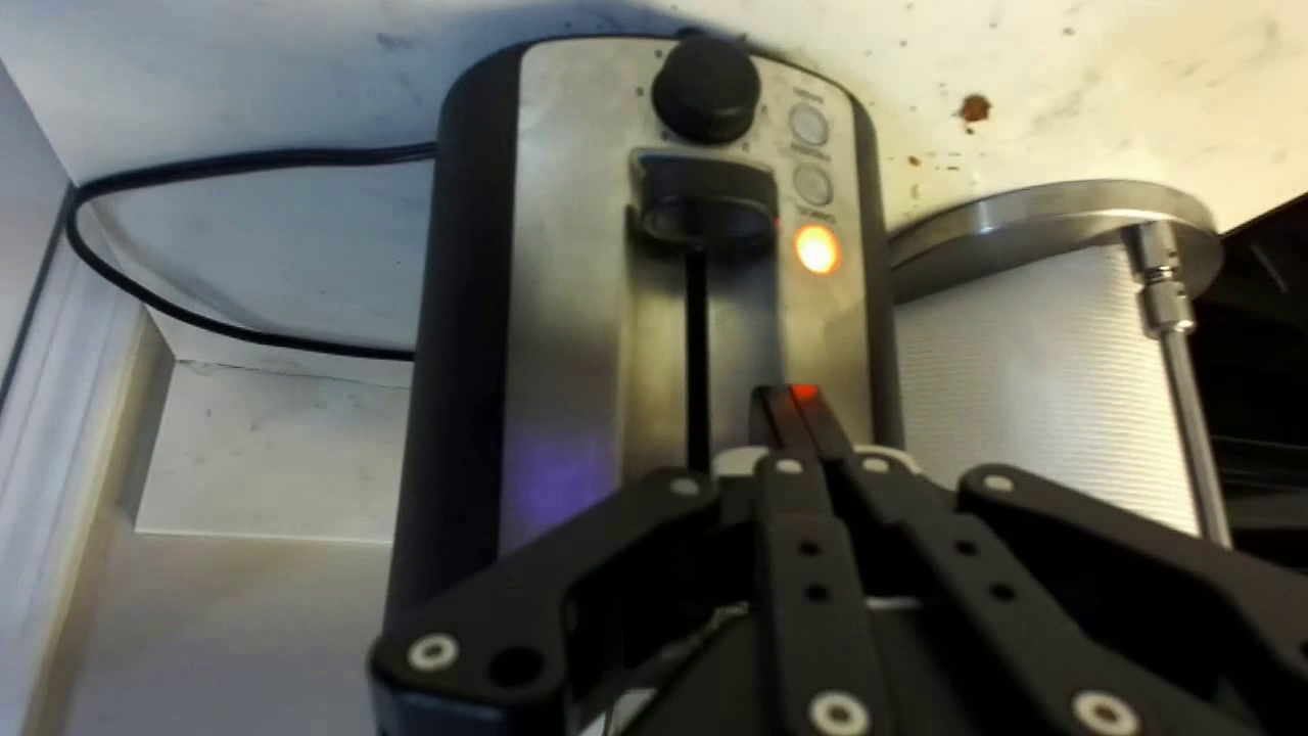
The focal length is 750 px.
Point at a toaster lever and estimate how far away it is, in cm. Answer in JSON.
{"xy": [708, 199], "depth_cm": 19.2}
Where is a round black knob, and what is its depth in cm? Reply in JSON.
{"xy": [705, 90], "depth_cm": 20.1}
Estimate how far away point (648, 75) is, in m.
0.212
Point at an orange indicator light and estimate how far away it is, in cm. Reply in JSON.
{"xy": [816, 248], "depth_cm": 21.0}
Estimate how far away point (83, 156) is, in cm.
29.0
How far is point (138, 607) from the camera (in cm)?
44.5
